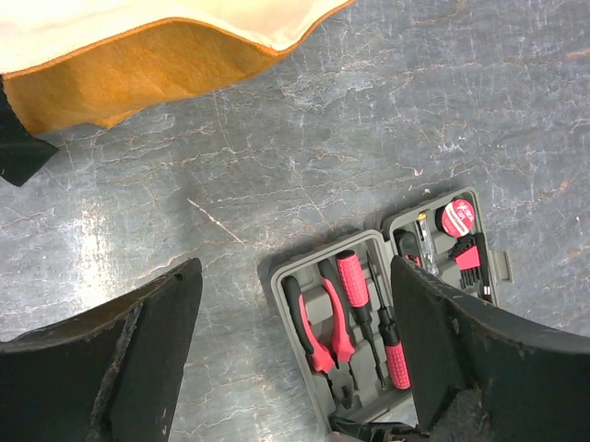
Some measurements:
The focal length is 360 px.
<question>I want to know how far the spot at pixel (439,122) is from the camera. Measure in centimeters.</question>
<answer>40.0 cm</answer>
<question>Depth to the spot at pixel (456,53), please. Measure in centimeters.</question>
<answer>40.0 cm</answer>
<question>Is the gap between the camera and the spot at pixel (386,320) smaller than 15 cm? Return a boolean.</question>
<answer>False</answer>
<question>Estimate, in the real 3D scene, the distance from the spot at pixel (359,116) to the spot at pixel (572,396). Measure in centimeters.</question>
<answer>33.7 cm</answer>
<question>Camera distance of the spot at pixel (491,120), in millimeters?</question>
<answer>427 mm</answer>
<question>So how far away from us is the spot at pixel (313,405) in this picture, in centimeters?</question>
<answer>36.1 cm</answer>
